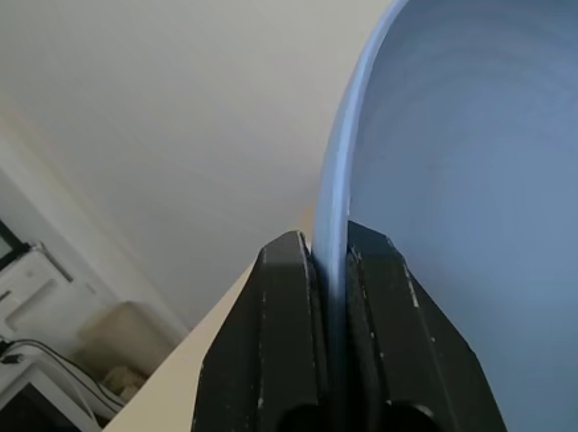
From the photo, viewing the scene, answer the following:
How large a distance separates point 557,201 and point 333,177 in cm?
12.0

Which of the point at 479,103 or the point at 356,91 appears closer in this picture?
the point at 356,91

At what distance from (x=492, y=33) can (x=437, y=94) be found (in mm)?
27

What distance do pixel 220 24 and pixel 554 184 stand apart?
74.4 centimetres

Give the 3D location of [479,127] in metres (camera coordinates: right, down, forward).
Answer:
(0.056, -0.026, 0.156)

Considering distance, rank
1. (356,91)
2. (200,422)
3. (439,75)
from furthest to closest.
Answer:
(439,75) → (356,91) → (200,422)

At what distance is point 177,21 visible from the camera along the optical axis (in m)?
0.860

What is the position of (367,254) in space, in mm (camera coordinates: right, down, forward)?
(11, 6, 78)

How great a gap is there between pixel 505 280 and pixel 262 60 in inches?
28.96

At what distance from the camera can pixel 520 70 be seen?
161 millimetres

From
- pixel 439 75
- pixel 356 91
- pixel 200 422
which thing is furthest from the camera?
pixel 439 75

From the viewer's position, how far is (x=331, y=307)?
0.250 ft

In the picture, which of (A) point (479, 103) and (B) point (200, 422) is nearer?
(B) point (200, 422)

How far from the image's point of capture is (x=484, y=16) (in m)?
0.145

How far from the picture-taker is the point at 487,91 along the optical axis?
0.156 metres

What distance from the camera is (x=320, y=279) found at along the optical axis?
7.9 cm

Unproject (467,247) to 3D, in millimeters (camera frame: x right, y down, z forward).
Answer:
(49, 9, 146)

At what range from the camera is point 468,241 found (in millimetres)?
147

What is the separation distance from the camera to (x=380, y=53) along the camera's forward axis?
11.4cm

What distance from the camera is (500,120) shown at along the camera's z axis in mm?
161

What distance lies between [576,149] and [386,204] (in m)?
0.096

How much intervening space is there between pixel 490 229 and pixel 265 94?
74.8 cm
